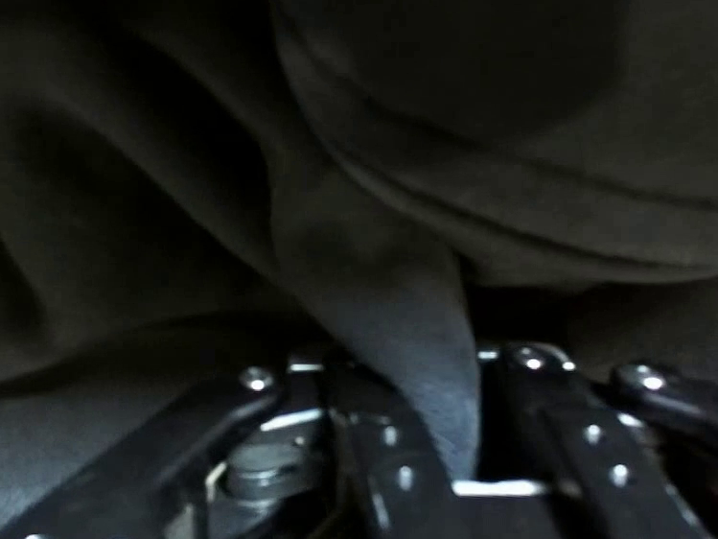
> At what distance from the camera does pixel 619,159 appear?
10.6 centimeters
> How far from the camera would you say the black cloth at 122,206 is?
13.5 centimeters
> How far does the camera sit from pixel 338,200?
11.9 centimeters
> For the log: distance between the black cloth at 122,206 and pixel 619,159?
8.9 centimeters
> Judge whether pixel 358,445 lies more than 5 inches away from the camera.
No
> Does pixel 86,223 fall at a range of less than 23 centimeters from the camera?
Yes
